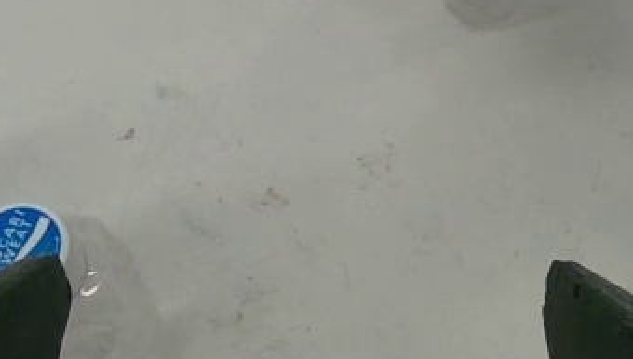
depth reading for the spot at pixel column 473, row 17 - 55.4 cm
the spot at pixel column 192, row 326 to the spot at pixel column 116, row 6 straight line - 22.2 cm
the spot at pixel column 116, row 6 camera range - 53.1 cm
closer: the spot at pixel column 10, row 274 or the spot at pixel column 384, row 92 - The spot at pixel column 10, row 274
distance between the spot at pixel column 473, row 17 and the spot at pixel column 378, row 272 - 20.1 cm
distance camera to the spot at pixel column 108, row 82 - 50.6 cm
the spot at pixel column 108, row 82 distance from the spot at pixel column 10, row 274 - 39.2 cm
depth at the spot at pixel column 192, row 326 - 44.4 cm
